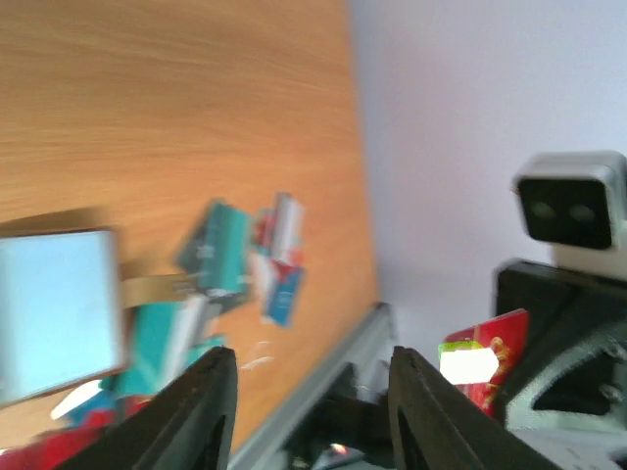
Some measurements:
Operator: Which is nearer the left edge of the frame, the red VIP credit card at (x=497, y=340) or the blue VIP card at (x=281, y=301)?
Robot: the blue VIP card
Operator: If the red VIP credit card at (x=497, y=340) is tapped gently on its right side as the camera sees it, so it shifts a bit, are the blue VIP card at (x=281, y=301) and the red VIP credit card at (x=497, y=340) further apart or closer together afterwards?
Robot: closer together
